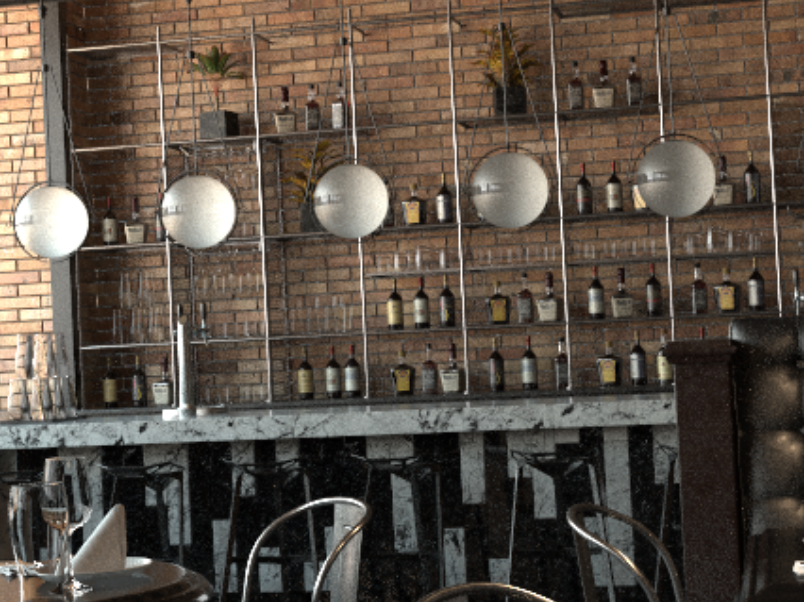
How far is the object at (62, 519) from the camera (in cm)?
310.3
